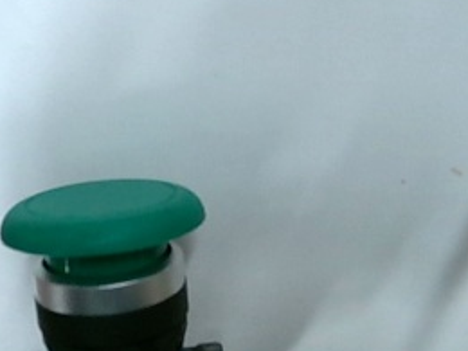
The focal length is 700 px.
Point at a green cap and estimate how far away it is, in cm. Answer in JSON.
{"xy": [105, 231], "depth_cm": 13.0}
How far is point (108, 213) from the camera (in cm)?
13.4
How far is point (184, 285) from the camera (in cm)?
14.3
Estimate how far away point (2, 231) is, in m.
0.14
